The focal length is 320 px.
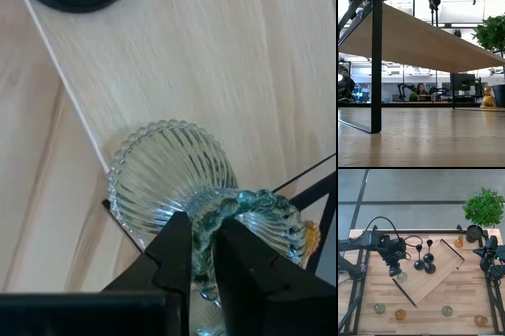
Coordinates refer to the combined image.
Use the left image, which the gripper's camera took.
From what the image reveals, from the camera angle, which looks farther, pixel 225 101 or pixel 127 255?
pixel 127 255

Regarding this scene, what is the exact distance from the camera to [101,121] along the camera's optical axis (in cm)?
18.1

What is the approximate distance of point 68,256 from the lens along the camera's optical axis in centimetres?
32.9

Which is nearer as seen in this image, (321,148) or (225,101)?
(225,101)

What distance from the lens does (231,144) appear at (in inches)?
8.43

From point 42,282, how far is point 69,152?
13.4cm

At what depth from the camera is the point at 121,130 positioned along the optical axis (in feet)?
0.610

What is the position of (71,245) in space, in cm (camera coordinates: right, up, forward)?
(-9.8, -7.8, 32.8)

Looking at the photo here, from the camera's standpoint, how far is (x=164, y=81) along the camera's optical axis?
7.54 inches

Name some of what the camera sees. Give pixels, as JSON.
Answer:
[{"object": "pale green glass holder", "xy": [175, 182]}]

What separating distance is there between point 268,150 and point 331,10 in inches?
4.41

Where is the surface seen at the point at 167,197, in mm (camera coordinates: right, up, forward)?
(0, -13, 146)

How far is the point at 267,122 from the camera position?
0.730 ft

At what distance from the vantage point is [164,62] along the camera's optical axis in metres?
0.190

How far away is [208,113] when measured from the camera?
0.673 ft

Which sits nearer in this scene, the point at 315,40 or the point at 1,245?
the point at 315,40

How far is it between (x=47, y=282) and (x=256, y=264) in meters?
0.307

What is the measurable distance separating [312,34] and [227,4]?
7.1 centimetres
